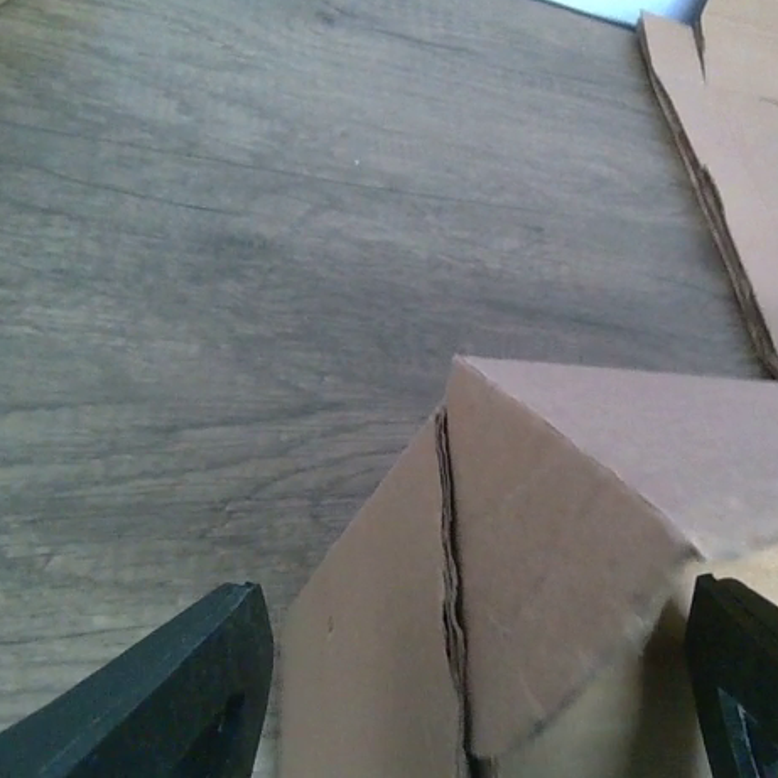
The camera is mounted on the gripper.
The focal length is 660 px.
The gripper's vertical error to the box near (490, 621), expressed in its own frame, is 1 cm down.
